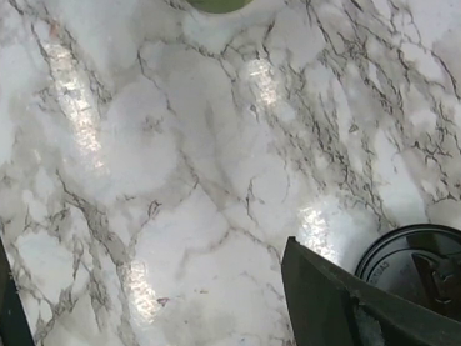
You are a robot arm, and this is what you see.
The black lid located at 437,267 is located 255 mm from the end effector's fingertips.
